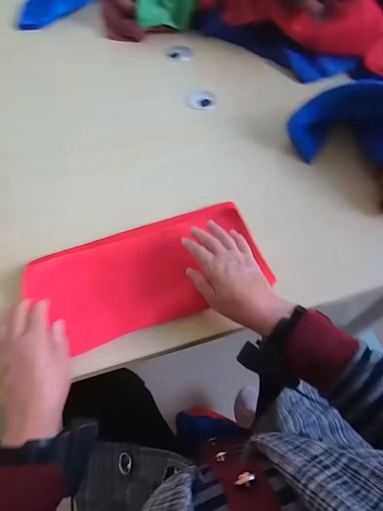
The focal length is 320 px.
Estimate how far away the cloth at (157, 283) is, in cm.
45.7
